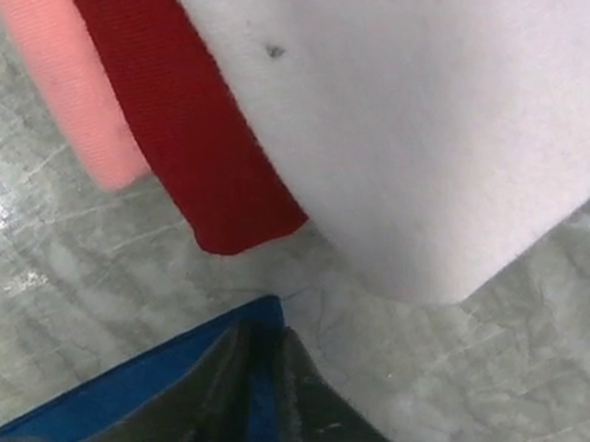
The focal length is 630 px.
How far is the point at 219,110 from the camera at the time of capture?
9.8cm

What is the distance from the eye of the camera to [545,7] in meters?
0.077

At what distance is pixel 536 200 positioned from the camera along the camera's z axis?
0.292 ft

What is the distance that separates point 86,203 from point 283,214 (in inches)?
2.18

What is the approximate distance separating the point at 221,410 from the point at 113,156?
52 millimetres

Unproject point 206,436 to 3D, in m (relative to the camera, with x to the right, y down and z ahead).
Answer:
(-0.012, 0.029, 0.082)

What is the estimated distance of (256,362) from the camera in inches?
5.91

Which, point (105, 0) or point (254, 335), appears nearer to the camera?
point (105, 0)

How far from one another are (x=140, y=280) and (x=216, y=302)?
0.73 inches

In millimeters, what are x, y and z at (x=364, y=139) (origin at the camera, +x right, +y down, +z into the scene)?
(9, -10, 81)

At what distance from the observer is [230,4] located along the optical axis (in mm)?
74

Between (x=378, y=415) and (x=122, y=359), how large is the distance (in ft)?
0.223

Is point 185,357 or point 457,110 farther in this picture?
point 185,357

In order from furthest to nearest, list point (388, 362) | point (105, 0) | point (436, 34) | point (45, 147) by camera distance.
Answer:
point (388, 362) → point (45, 147) → point (105, 0) → point (436, 34)

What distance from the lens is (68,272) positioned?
14.2 cm

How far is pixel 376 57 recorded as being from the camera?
0.075 meters

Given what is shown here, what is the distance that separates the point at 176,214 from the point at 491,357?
90mm

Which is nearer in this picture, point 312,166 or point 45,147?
point 312,166

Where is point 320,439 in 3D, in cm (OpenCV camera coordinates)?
(0.3, 2.9, 8.1)

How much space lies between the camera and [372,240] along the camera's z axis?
0.092m

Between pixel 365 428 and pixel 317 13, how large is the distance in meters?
0.055

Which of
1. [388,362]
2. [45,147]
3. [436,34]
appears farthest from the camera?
[388,362]

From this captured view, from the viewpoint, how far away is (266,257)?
0.149 meters
